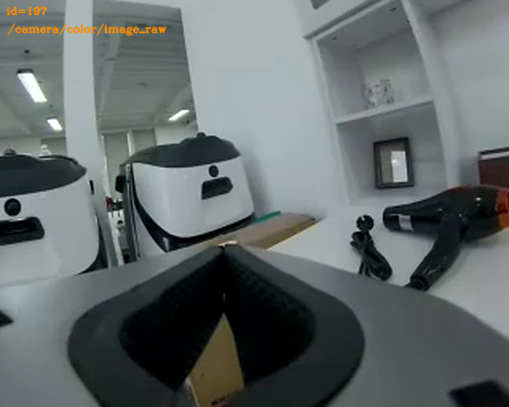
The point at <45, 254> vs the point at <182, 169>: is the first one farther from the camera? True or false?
False.
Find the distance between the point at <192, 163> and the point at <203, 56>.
100.4 cm.
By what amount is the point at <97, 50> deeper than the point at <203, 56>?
48.0 cm.
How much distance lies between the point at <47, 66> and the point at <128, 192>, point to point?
260.4 cm.
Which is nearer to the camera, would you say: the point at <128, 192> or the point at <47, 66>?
The point at <128, 192>.
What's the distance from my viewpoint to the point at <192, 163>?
97.9 cm.
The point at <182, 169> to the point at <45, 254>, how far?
58.7 cm.
